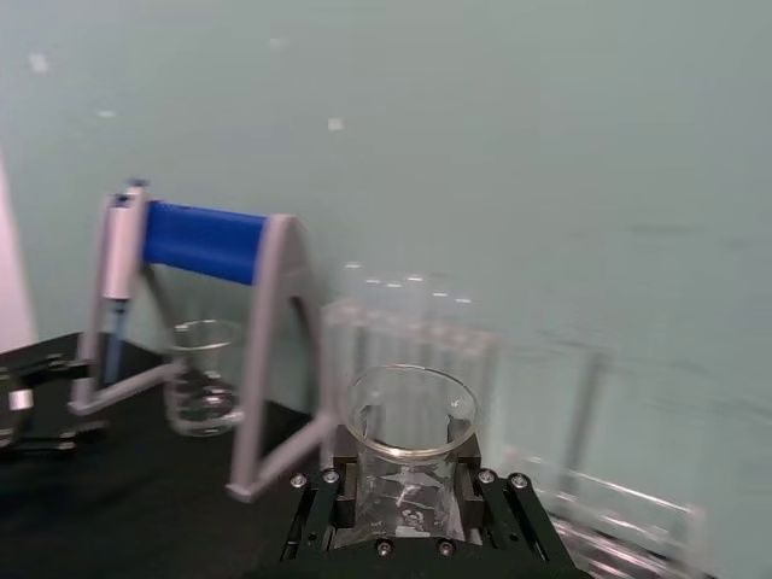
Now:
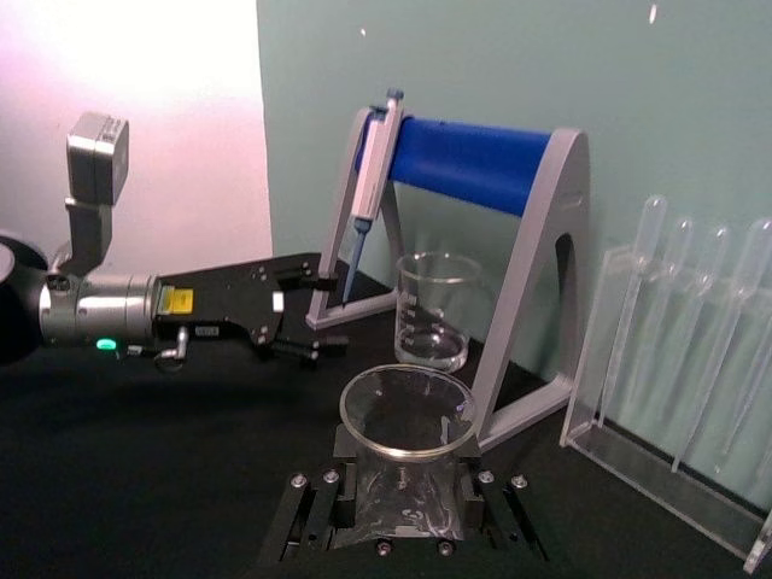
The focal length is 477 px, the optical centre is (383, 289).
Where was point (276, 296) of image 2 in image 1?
[19, 394]
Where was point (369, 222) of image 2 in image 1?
[126, 302]
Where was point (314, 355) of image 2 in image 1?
[65, 446]
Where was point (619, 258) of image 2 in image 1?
[335, 312]
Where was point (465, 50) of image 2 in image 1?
[204, 140]
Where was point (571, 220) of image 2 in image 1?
[296, 285]
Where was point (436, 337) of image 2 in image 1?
[211, 398]
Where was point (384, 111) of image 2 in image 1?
[129, 198]
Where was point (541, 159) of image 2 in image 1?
[264, 239]
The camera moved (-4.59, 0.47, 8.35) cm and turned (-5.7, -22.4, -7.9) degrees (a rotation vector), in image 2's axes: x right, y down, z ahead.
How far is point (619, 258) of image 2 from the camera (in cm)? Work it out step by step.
In image 1: (335, 312)
Lens distortion: small
Corrected for the turn = (335, 312) rotated by (5.7, 22.4, 7.9) degrees = (526, 270)
Shift in x = 526 − 619 = -93 px
Pixels from centre = 526 − 383 = 143 px
Depth = (focal length × move right − pixels from centre × move ahead) ÷ shift = (477 × (-4.59) − 143 × 8.35) ÷ (-93) = (-2189.43 − 1194.05) ÷ (-93) = -3383.48 ÷ (-93) = 36.4 cm
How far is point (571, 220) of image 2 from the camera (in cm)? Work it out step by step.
In image 1: (296, 285)
Lens distortion: small
Corrected for the turn = (296, 285) rotated by (5.7, 22.4, 7.9) degrees = (489, 238)
Shift in x = 489 − 571 = -82 px
Pixels from centre = 489 − 383 = 106 px
Depth = (focal length × move right − pixels from centre × move ahead) ÷ shift = (477 × (-4.59) − 106 × 8.35) ÷ (-82) = (-2189.43 − 885.1) ÷ (-82) = -3074.53 ÷ (-82) = 37.5 cm
